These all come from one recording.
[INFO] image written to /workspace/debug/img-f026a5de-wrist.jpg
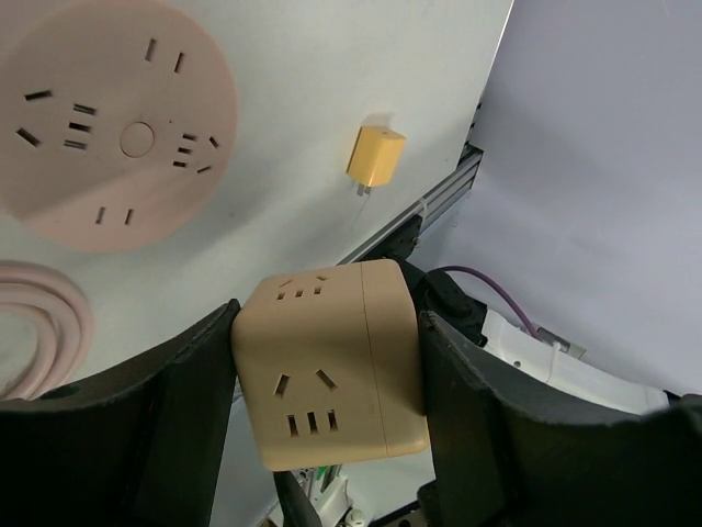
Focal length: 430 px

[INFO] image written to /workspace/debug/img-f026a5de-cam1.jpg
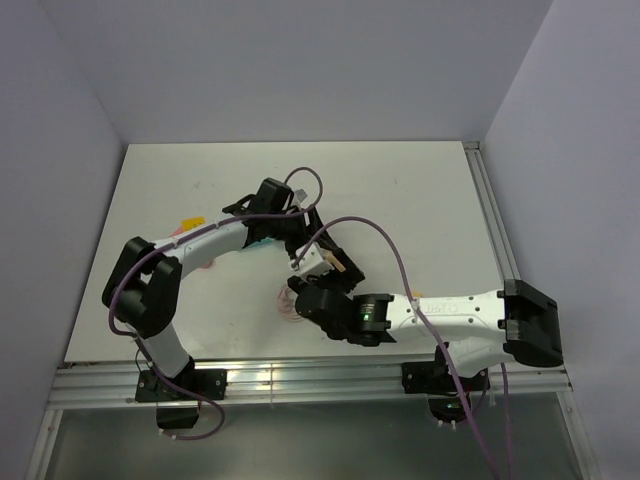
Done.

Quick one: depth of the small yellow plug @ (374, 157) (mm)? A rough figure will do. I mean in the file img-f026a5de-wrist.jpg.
348 millimeters

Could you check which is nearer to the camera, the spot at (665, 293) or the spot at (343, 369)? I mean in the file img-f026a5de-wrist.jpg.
the spot at (343, 369)

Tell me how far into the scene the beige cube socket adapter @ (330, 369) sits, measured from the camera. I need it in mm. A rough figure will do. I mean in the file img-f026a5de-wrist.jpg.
128 millimeters

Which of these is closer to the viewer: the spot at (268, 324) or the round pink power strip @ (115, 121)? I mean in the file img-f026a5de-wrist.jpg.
the spot at (268, 324)

